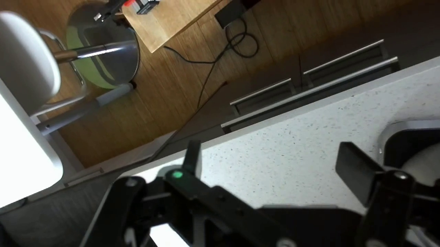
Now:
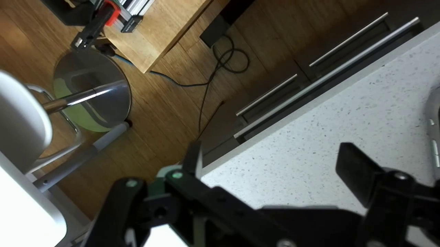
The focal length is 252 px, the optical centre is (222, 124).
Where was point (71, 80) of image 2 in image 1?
[84, 31]
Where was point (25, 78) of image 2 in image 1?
[39, 21]
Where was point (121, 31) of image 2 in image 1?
[137, 12]
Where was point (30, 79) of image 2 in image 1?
[43, 23]
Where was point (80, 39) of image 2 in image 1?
[99, 14]
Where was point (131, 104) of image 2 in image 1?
[138, 66]
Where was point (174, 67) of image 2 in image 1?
[185, 39]
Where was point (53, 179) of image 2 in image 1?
[55, 125]
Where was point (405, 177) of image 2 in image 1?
on the gripper
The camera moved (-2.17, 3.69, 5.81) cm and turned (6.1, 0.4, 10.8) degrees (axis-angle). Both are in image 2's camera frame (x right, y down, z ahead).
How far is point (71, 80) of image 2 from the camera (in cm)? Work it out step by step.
In image 1: (84, 31)
Lens distortion: small
With the camera's turn undone = (84, 31) rotated by (-6.1, -0.4, -10.8) degrees = (73, 87)
Disparity in y = 87 - 80 = 7 px, too small to triangulate
Depth by eye ≈ 151.5 cm
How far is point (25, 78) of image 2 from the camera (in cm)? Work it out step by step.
In image 1: (39, 21)
Lens distortion: small
With the camera's turn undone = (39, 21) rotated by (-6.1, -0.4, -10.8) degrees = (29, 85)
Disparity in y = 85 - 78 = 7 px, too small to triangulate
Depth by eye ≈ 159.6 cm
